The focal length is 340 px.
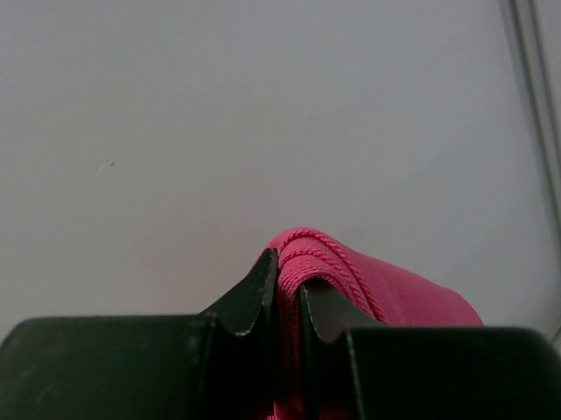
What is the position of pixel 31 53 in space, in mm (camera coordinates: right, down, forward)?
(-189, -117, 253)

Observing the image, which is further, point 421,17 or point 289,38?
point 421,17

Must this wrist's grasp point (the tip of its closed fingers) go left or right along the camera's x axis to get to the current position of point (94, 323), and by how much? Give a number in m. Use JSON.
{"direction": "left", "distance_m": 0.020}

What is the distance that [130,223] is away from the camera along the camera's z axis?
0.984 ft

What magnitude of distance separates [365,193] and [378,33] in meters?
0.192

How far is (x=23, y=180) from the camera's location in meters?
0.258

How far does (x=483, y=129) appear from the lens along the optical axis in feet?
1.675

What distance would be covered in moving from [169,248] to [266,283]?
0.244 metres

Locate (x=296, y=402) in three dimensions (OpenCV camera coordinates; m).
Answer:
(0.003, 0.049, 0.087)

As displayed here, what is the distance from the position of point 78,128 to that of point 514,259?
2.234ft

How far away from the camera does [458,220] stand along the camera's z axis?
0.517 meters

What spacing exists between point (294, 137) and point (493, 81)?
34.8 cm

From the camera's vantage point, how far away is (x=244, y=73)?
0.333 meters

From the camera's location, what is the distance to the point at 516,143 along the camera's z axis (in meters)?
0.553

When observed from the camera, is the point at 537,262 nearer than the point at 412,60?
No

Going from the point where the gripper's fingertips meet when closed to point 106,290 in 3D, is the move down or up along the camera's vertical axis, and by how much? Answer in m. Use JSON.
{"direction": "down", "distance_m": 0.052}

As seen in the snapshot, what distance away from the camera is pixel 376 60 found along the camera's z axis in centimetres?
40.8

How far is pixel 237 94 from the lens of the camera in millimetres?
331

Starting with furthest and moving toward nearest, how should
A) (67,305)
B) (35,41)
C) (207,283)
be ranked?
(207,283), (67,305), (35,41)

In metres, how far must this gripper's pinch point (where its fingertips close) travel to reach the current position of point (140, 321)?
0.116

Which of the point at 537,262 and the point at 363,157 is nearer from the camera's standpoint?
the point at 363,157

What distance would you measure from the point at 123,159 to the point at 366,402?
0.304 m

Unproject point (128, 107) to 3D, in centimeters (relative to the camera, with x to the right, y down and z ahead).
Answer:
(-13.1, -8.7, 28.5)

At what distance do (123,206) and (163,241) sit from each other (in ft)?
0.156

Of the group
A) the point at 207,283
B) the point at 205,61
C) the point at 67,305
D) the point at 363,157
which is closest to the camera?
the point at 67,305

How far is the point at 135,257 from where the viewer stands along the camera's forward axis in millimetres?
307

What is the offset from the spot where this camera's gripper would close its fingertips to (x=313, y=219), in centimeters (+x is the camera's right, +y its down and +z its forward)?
(3.2, -0.9, 24.5)
